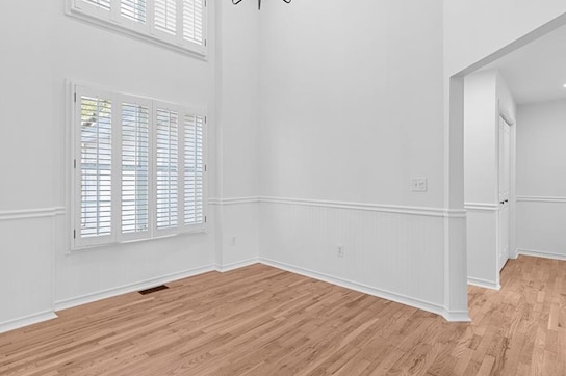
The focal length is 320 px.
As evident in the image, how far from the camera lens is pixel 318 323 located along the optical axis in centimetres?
279

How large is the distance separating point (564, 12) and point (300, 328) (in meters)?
2.67

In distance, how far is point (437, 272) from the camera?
3039 mm

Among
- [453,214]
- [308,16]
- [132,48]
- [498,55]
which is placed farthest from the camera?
[308,16]

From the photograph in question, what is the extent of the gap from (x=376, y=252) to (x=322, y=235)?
738 millimetres

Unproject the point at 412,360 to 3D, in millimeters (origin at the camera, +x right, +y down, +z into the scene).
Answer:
(880, 1177, 2238)

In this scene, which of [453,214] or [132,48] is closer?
[453,214]

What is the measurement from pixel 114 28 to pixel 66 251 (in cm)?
231

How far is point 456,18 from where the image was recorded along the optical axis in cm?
279

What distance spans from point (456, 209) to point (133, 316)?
3.06m

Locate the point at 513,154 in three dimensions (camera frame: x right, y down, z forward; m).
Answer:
(3.66, -0.54, 5.22)

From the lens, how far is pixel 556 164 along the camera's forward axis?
17.5ft

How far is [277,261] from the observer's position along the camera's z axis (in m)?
4.51

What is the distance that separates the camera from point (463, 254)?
9.74ft

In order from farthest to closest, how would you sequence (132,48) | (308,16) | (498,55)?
(308,16) → (132,48) → (498,55)

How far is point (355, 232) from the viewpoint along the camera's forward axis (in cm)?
367

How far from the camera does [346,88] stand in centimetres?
371

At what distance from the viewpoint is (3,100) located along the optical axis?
2548 millimetres

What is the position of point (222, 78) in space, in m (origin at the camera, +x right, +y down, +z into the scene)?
(-0.81, -1.46, 4.23)

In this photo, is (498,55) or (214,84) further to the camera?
(214,84)

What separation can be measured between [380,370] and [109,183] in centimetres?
290

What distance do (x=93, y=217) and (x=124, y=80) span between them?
1.48 m

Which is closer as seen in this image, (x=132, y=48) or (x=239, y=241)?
(x=132, y=48)
